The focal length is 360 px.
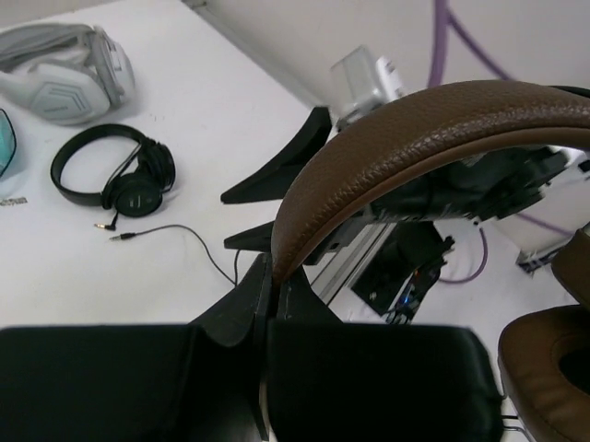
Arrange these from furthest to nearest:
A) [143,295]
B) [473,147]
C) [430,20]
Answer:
1. [430,20]
2. [143,295]
3. [473,147]

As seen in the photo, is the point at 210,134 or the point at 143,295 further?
the point at 210,134

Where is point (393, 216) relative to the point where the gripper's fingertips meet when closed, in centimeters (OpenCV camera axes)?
(8.3, -2.3, 13.5)

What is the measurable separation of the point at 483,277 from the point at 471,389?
0.79 metres

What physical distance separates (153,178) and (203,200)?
9.5cm

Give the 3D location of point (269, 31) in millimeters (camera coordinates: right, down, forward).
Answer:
(-60, -459, 856)

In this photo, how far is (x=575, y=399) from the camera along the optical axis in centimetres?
15.3

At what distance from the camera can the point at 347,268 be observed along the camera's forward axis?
0.63 meters

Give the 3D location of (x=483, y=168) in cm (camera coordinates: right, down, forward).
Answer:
(13.1, -3.9, 24.9)

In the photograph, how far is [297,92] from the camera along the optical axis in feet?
2.70

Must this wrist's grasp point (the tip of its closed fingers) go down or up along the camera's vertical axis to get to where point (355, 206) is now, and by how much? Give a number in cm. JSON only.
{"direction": "up", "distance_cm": 2.1}

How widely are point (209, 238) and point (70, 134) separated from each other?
27.7cm

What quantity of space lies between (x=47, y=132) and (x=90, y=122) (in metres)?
0.06

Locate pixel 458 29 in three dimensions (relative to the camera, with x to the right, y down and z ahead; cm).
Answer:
(28.6, -34.2, 62.6)

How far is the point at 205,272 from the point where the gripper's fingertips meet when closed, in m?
0.41

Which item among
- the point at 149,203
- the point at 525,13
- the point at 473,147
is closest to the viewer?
the point at 473,147

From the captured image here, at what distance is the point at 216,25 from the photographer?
856mm

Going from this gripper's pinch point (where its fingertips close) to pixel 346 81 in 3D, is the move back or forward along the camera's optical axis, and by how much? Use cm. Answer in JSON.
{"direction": "forward", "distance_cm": 5.8}

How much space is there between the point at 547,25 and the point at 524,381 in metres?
0.61

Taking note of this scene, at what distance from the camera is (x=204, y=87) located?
72.3cm

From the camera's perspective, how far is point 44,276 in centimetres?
46.0

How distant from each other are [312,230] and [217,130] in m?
0.62

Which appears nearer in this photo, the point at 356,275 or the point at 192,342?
the point at 192,342

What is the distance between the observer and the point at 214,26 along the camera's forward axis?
2.774ft

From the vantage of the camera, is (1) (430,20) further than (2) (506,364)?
Yes

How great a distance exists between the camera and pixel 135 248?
51.8cm

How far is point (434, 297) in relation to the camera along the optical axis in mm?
657
